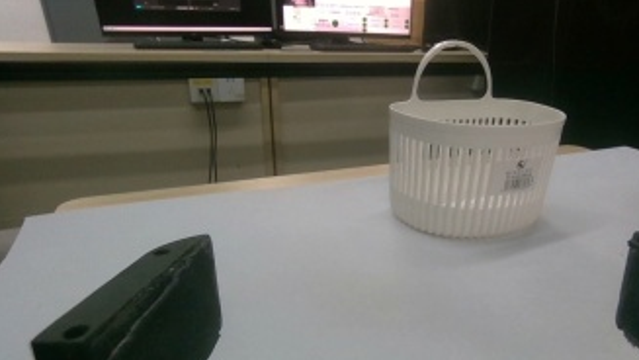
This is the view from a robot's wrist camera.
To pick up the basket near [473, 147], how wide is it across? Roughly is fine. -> 143 millimeters
